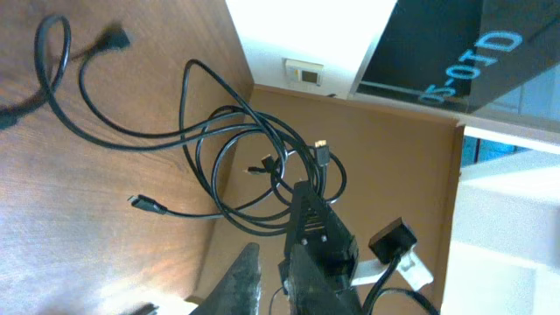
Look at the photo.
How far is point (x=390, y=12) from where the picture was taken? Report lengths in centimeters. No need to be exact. 60 centimeters
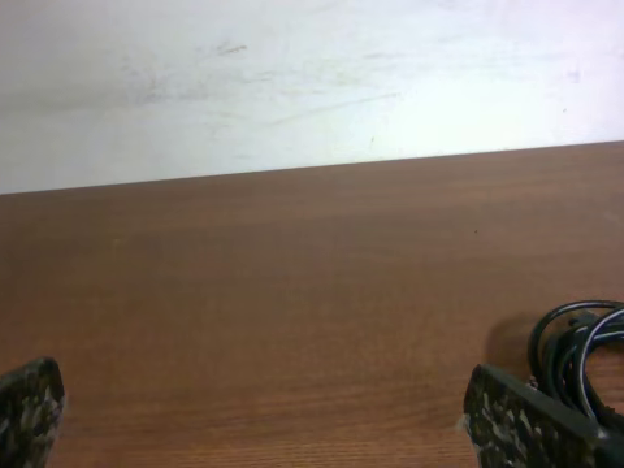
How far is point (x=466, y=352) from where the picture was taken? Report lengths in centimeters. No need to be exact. 32 centimeters
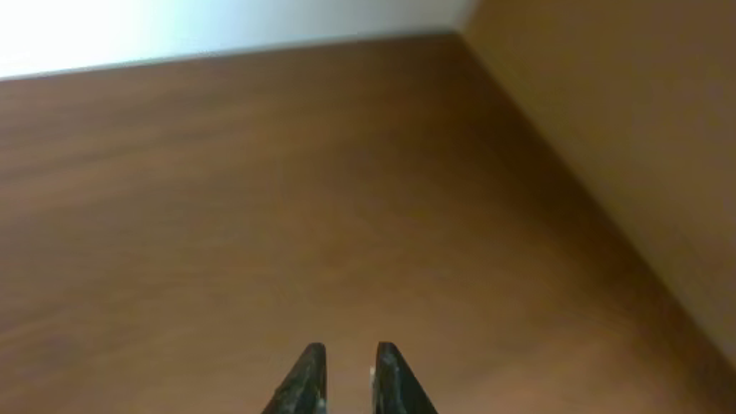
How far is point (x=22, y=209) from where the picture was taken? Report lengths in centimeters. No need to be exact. 35 centimeters
